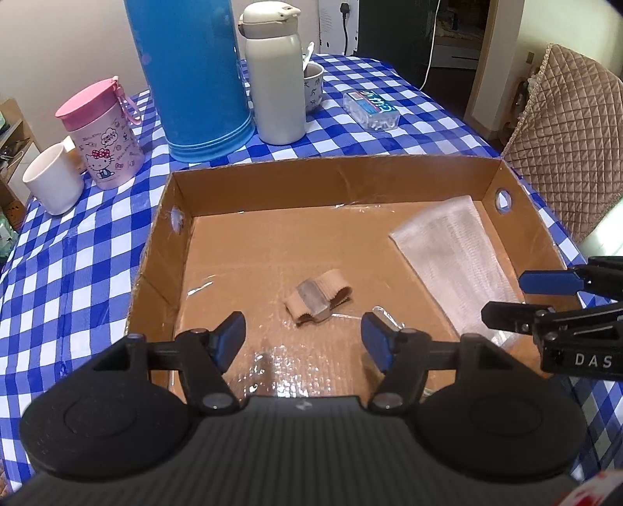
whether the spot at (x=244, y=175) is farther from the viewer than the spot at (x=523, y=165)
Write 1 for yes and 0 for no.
0
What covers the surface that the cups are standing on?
They stand on a blue and white checked tablecloth.
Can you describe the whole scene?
A shallow, open brown box holds a small tan rolled band and a piece of pale fabric, with black and blue gripper parts in front of it. Behind the box are several cups and drink containers, including a tall blue one, plus a small clear pack. A quilted brown chair back can be seen at the right.
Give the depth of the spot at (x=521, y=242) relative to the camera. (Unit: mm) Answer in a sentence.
Its depth is about 230 mm.
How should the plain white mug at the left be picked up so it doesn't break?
Gently, keeping it upright
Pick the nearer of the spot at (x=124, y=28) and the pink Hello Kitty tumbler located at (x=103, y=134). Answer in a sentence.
The pink Hello Kitty tumbler located at (x=103, y=134) is the nearer one.
